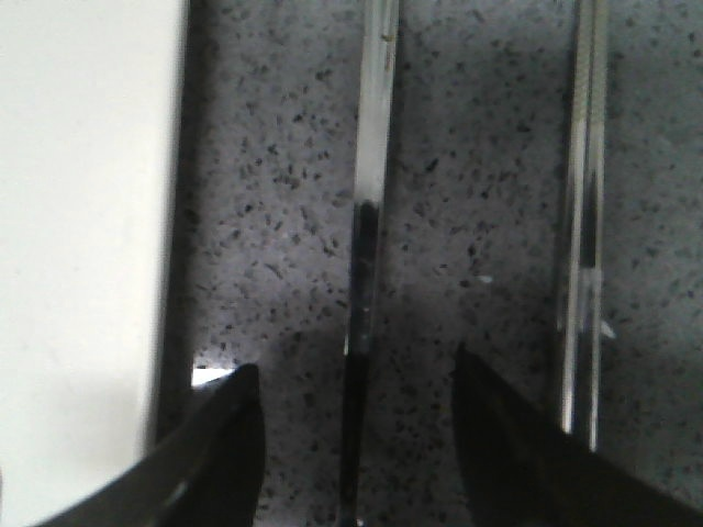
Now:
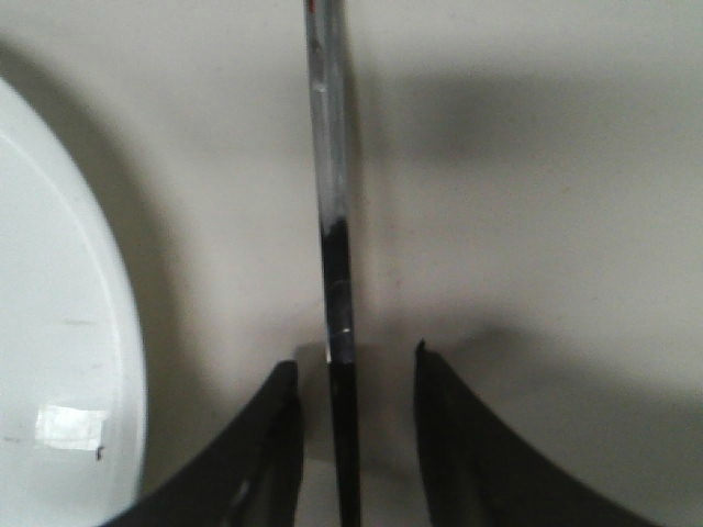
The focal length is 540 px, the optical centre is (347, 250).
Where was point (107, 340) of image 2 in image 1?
out of view
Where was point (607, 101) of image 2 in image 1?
out of view
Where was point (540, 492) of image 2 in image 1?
on the gripper
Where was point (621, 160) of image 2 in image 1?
out of view
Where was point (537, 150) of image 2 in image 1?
out of view
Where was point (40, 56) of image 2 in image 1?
out of view
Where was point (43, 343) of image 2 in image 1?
out of view
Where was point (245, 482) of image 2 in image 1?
on the gripper
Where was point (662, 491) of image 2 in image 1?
out of view
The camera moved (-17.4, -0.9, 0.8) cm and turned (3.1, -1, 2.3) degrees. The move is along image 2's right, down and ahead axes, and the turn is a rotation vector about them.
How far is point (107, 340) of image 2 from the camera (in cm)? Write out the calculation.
Match in image 1: out of view, so can't triangulate
Depth ≈ 12.6 cm
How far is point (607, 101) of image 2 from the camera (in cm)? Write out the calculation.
Match in image 1: out of view, so can't triangulate
Depth ≈ 13.1 cm
